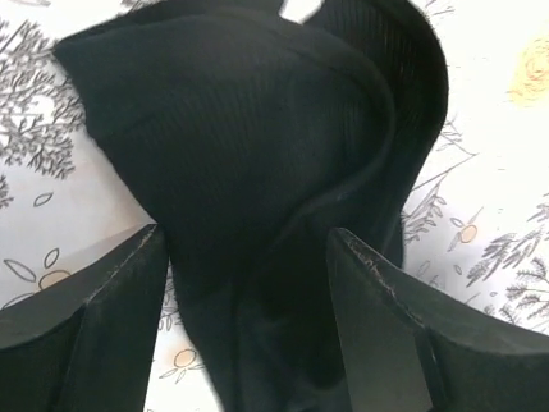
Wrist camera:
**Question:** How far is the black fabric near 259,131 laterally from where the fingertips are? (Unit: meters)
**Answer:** Right by 0.004 m

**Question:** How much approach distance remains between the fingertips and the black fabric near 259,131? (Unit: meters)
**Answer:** 0.024 m

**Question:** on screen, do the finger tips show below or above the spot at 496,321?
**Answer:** Above

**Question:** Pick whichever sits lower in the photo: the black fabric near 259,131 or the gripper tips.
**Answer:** The gripper tips

